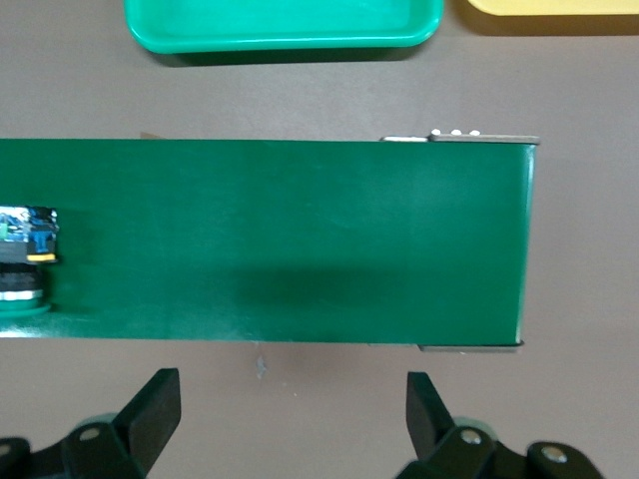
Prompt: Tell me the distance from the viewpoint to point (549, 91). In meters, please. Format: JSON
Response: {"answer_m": 0.332}

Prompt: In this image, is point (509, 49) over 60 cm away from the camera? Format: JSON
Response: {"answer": false}

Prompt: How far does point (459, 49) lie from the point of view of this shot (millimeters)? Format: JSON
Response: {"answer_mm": 328}

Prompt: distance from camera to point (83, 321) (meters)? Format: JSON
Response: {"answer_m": 0.288}

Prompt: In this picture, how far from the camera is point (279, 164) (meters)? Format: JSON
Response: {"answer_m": 0.273}

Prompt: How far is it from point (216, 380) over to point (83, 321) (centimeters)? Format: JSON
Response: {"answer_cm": 13.5}

